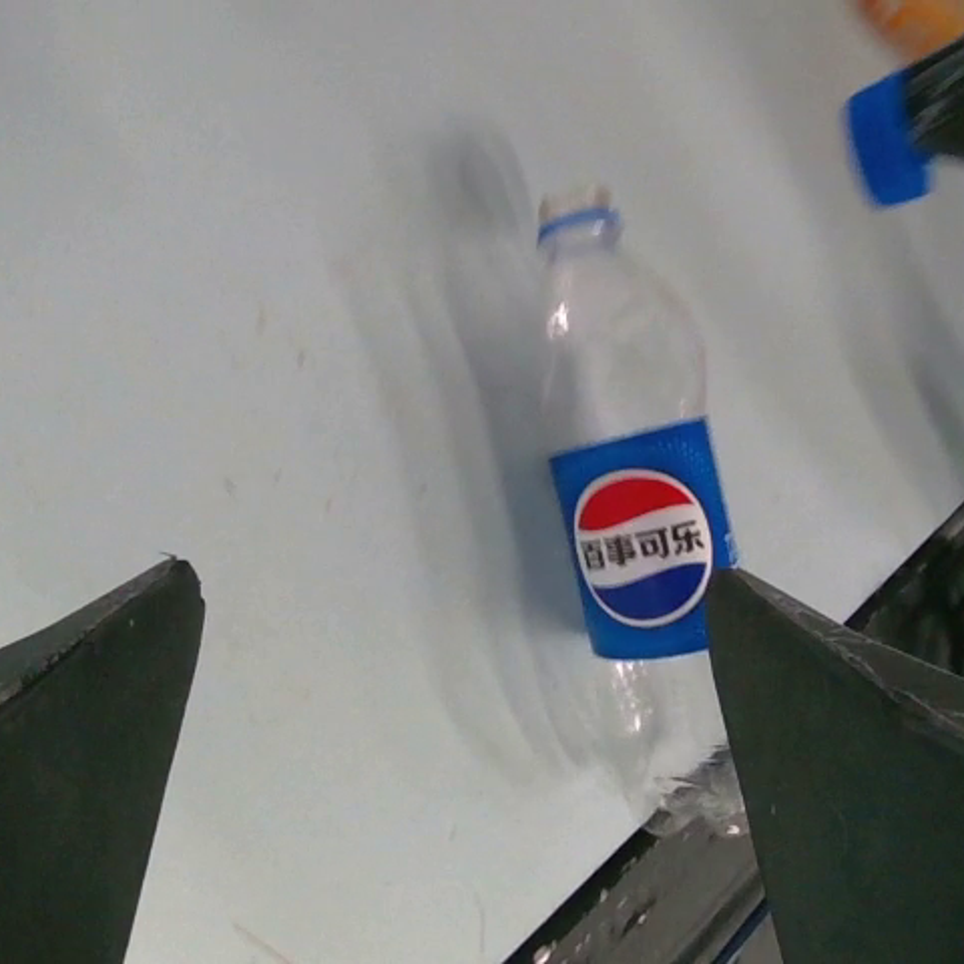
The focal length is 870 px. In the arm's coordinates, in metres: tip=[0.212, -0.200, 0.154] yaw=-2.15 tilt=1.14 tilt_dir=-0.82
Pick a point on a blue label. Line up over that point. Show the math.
Blue label: at (635, 483)
Where the gripper would land: (238, 619)
Offset right in the picture ~ 0.128 m
Offset up in the picture ~ 0.049 m
Picture right, in the arm's axes = (cos(yaw), sin(yaw)) = (cos(-2.15), sin(-2.15)) = (-0.547, -0.837)
Picture up, in the arm's axes = (-sin(yaw), cos(yaw)) = (0.837, -0.547)
Move = offset right * picture right + offset up * picture up = 0.128 * (-0.547, -0.837) + 0.049 * (0.837, -0.547) = (-0.029, -0.134) m
Goal = tip + move = (0.212, -0.200) + (-0.029, -0.134) = (0.183, -0.334) m
Distance to move = sqrt((-0.029)**2 + (-0.134)**2) = 0.137 m
Lined up before moving (within 0.02 m)? 0.137 >= 0.02, so no
